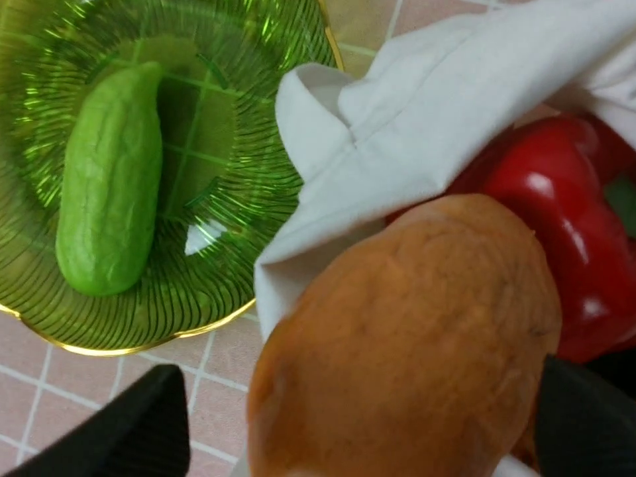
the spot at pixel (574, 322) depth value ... 180 mm
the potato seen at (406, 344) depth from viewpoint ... 121 mm
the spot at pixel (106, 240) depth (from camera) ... 276 mm
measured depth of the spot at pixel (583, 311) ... 178 mm
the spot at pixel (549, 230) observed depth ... 177 mm
